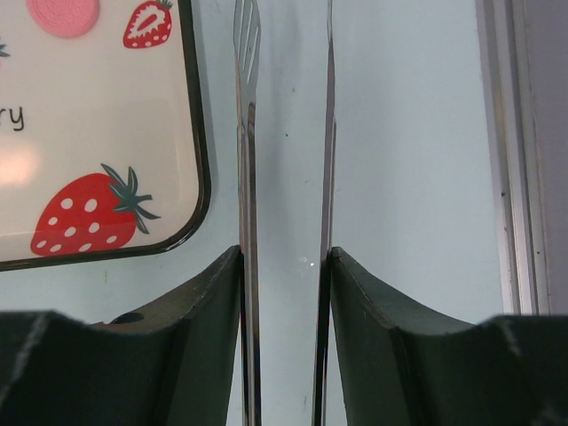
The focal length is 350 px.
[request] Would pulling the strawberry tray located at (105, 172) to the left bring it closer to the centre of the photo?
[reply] No
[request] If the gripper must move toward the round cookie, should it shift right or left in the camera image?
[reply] Left
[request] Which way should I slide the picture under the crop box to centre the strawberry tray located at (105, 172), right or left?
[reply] Right
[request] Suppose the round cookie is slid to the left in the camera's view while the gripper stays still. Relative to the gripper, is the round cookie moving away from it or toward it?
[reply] Away from it
